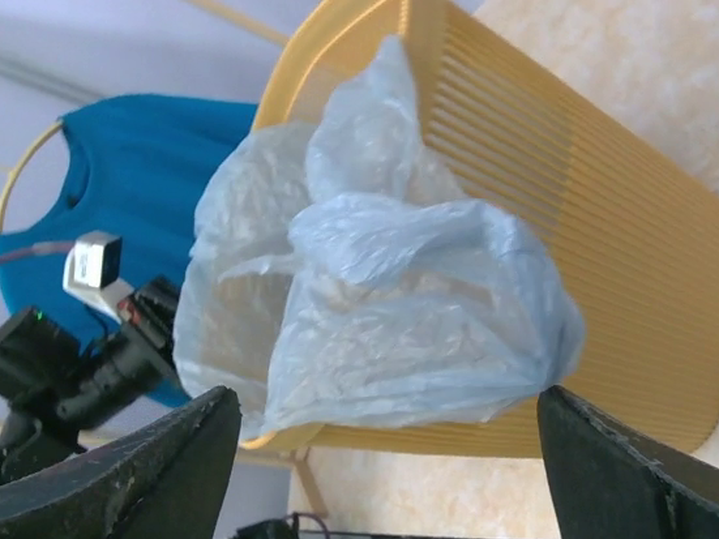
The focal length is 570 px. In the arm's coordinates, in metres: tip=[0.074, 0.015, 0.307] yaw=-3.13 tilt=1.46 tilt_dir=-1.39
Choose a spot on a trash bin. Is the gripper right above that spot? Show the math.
Trash bin: pixel (632, 249)
Spot straight below the gripper: (387, 394)
Error right in the picture ≈ -0.021 m (measured in the arm's xy plane; from this camera angle, the point appears right of the landing spot)
Error up in the picture ≈ 0.121 m
Picture right, in the arm's axes = (cos(yaw), sin(yaw)) = (cos(-3.13), sin(-3.13)) = (-1.000, -0.012)
Picture up, in the arm's axes = (-sin(yaw), cos(yaw)) = (0.012, -1.000)
Move = error right · picture right + error up · picture up = -0.021 · (-1.000, -0.012) + 0.121 · (0.012, -1.000) = (0.022, -0.121) m
Target = tip + move = (0.074, 0.015) + (0.022, -0.121) = (0.096, -0.106) m
Length of the move = √(0.022² + (-0.121)²) = 0.123 m
Lined up (within 0.02 m)? 0.123 ≥ 0.02, so no
